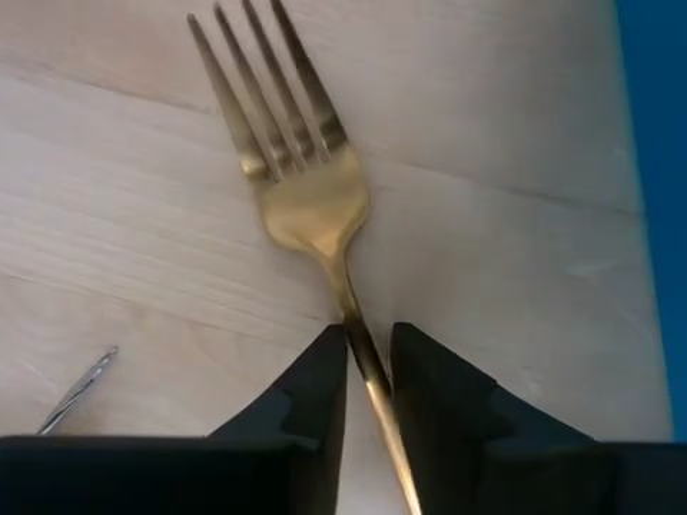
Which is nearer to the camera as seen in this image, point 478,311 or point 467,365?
point 467,365

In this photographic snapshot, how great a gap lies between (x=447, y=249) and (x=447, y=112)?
2.9 cm

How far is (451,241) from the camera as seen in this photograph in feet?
0.34

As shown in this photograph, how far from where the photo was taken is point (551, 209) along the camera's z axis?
0.10m

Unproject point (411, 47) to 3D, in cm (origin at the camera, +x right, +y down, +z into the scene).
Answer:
(1.4, -4.3, 9.5)

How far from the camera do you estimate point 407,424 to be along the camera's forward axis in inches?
3.56

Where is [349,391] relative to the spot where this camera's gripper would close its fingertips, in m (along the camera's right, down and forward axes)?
(-0.004, 0.011, -0.001)

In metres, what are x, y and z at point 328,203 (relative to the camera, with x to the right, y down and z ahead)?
(-0.003, -0.011, 0.099)

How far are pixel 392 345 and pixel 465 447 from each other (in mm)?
38

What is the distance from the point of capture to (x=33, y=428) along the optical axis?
11.9cm

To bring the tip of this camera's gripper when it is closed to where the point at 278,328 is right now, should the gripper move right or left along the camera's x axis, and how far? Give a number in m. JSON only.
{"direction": "left", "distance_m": 0.021}

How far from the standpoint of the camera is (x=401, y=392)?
93 mm

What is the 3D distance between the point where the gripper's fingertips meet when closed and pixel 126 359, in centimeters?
6.0

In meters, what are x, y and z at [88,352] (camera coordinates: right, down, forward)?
(-0.065, 0.024, 0.114)

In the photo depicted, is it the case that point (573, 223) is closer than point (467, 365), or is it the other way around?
point (467, 365)

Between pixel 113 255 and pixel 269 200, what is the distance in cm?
4.1

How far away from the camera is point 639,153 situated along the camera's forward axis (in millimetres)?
98

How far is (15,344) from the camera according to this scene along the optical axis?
11.3cm

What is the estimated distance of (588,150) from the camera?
9.9cm

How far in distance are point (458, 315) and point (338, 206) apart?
0.04m

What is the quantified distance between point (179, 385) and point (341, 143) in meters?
0.07

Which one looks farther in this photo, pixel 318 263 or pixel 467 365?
pixel 318 263

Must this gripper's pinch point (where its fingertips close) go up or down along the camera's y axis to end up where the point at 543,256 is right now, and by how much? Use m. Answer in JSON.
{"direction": "up", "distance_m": 0.020}

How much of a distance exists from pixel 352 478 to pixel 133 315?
68 millimetres

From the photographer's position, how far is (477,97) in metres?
0.10
